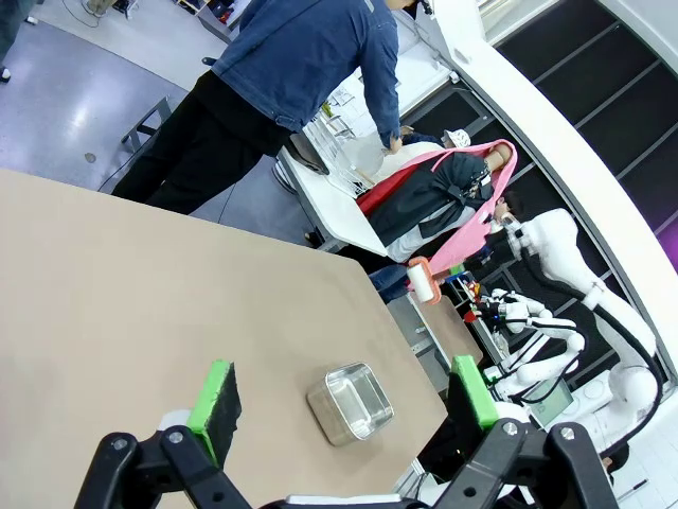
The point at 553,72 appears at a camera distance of 369 cm.
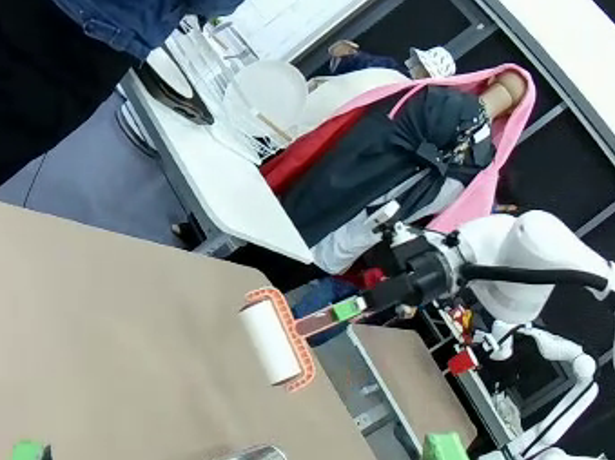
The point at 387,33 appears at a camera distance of 501 cm.
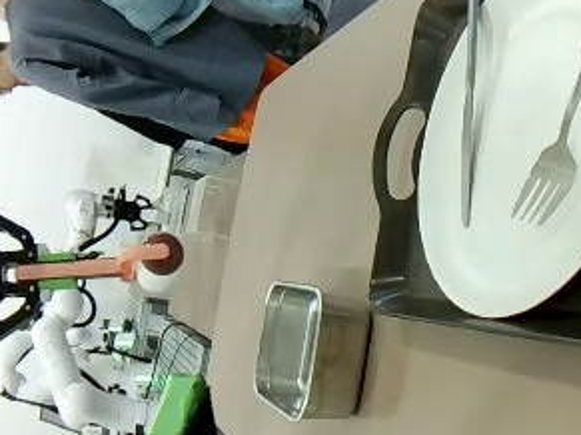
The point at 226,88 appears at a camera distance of 216 cm.
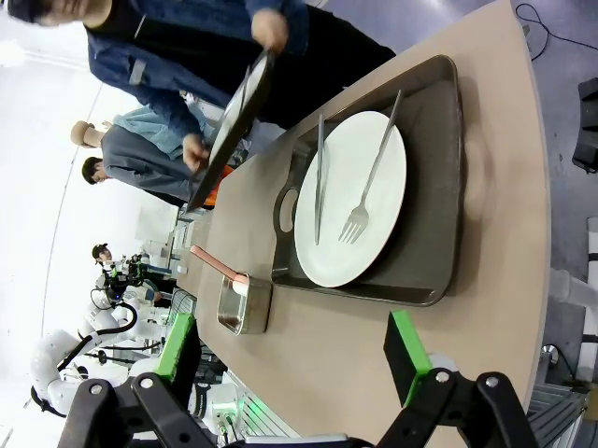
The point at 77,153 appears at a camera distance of 379 cm.
